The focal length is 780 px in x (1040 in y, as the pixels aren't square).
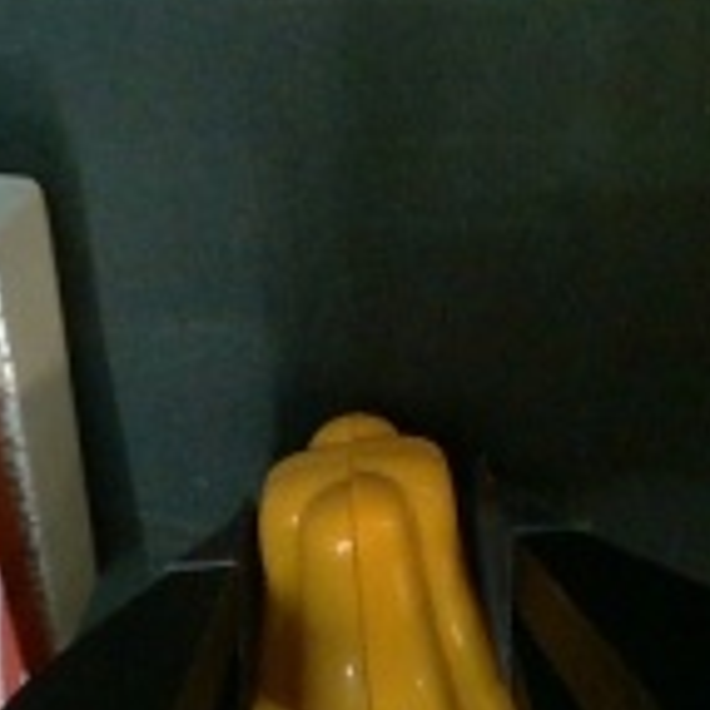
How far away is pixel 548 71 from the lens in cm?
12.1

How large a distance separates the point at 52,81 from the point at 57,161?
0.01 meters

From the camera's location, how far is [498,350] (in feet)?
0.46

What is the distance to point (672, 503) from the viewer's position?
14.9cm

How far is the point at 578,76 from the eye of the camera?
0.12m

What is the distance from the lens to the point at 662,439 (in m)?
0.14

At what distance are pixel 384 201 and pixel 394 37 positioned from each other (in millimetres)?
20

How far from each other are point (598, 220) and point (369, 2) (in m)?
0.05

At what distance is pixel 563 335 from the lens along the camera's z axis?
13.8cm

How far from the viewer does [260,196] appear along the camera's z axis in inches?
5.27

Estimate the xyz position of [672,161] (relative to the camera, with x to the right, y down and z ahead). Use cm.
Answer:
(5.0, -2.3, 12.5)

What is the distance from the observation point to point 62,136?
13.3 centimetres

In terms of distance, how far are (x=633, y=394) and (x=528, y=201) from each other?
1.36 inches

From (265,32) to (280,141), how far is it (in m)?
0.01

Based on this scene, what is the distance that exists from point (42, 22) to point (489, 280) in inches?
3.15

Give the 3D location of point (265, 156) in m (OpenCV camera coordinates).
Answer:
(-0.015, -0.025, 0.131)

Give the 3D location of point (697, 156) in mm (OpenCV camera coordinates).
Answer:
(54, -23, 124)

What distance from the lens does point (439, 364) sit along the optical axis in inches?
5.63
